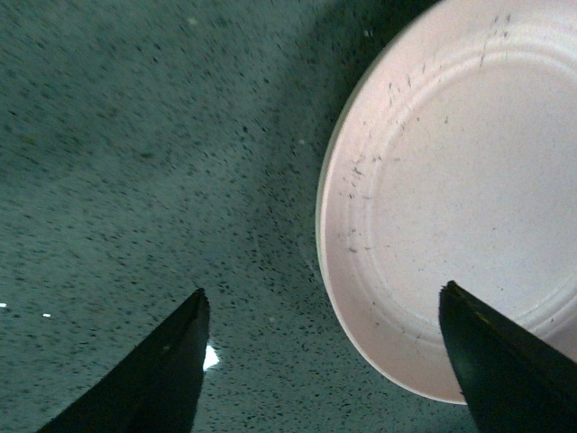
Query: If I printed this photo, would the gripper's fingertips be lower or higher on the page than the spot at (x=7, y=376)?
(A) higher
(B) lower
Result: A
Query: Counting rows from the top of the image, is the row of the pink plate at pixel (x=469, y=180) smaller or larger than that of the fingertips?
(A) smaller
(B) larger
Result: A
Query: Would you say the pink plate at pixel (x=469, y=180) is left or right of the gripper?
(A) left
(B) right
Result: B
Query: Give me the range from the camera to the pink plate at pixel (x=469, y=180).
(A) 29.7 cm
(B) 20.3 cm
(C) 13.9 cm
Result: B
